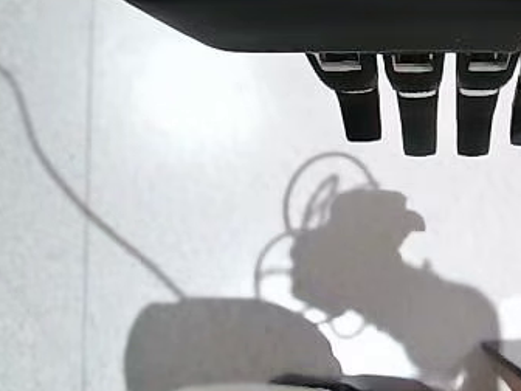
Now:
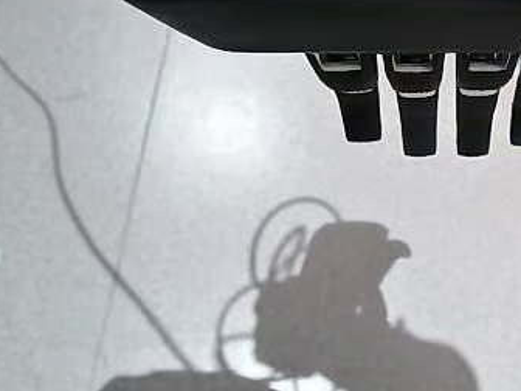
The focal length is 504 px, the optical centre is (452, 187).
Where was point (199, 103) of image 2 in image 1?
[137, 62]
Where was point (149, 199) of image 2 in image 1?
[105, 164]
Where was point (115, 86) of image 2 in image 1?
[48, 56]
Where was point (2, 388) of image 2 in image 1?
[0, 359]
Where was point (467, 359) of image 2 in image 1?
[442, 274]
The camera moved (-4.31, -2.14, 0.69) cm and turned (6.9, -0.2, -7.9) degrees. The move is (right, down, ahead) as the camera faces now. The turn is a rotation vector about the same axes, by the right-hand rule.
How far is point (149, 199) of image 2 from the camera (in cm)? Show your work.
In image 1: (105, 164)
Lens distortion: small
With the camera's turn undone = (105, 164) rotated by (-6.9, 0.2, 7.9) degrees = (111, 177)
Parallax in x = 111 − 149 = -38 px
Pixels from centre = 111 − 452 = -341 px
Depth = (focal length × move right − pixels from centre × move ahead) ÷ parallax = (504 × (-4.31) − (-341) × 0.69) ÷ (-38) = (-2172.24 − (-235.29)) ÷ (-38) = -1936.95 ÷ (-38) = 51.0 cm
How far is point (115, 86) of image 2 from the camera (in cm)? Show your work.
In image 1: (48, 56)
Lens distortion: small
With the camera's turn undone = (48, 56) rotated by (-6.9, 0.2, 7.9) degrees = (80, 67)
Parallax in x = 80 − 115 = -35 px
Pixels from centre = 80 − 452 = -372 px
Depth = (focal length × move right − pixels from centre × move ahead) ÷ parallax = (504 × (-4.31) − (-372) × 0.69) ÷ (-35) = (-2172.24 − (-256.68)) ÷ (-35) = -1915.56 ÷ (-35) = 54.7 cm
